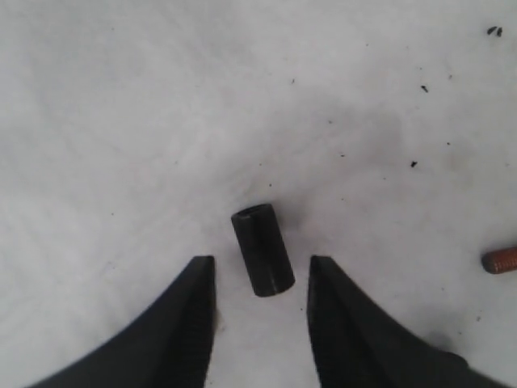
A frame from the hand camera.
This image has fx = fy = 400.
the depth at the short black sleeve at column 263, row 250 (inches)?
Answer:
Looks like 6.4 in.
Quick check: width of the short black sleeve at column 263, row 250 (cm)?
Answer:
I'd estimate 1.8 cm.
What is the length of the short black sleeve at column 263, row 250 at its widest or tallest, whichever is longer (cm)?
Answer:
It's about 3.7 cm long.
